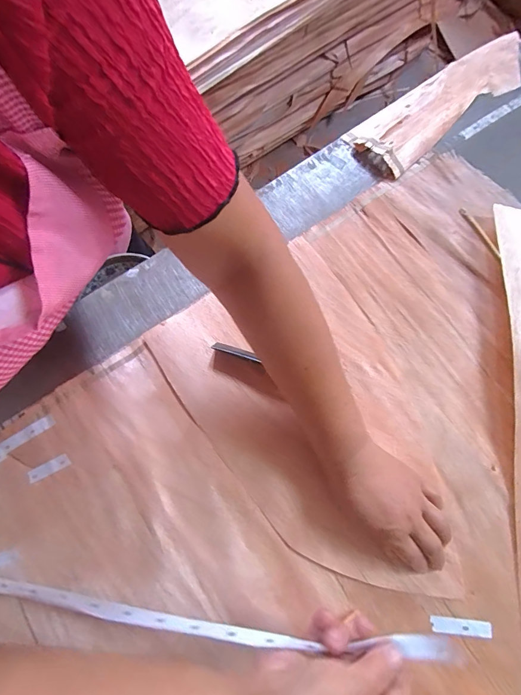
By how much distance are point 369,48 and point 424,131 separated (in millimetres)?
1127

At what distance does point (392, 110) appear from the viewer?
1.564ft

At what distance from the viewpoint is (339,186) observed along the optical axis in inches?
17.87

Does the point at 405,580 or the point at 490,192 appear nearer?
the point at 405,580

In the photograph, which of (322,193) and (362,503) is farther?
(322,193)

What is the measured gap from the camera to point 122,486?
371 mm

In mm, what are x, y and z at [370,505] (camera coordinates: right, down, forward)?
(98, 141, 318)

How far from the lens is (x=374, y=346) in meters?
0.40

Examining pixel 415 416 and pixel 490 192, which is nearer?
pixel 415 416

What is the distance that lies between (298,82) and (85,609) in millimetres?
1506

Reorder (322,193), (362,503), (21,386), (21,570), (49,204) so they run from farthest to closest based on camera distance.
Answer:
(322,193), (21,386), (21,570), (362,503), (49,204)

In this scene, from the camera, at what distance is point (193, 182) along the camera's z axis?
0.21 meters

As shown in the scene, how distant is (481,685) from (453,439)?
0.714ft

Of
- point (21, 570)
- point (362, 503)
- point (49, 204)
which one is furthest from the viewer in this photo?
point (21, 570)

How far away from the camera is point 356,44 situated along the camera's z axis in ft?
3.98

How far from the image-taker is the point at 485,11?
4.877 feet

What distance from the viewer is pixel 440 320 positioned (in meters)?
0.41

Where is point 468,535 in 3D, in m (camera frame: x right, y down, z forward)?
(0.209, 0.188, 0.359)

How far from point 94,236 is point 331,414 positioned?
8.95 inches

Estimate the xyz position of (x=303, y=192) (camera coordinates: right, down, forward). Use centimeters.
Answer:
(5.7, -20.5, 45.8)

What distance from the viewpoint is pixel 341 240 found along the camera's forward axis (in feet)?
1.42

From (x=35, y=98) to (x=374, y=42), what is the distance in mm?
1562

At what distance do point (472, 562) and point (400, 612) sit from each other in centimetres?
8.7
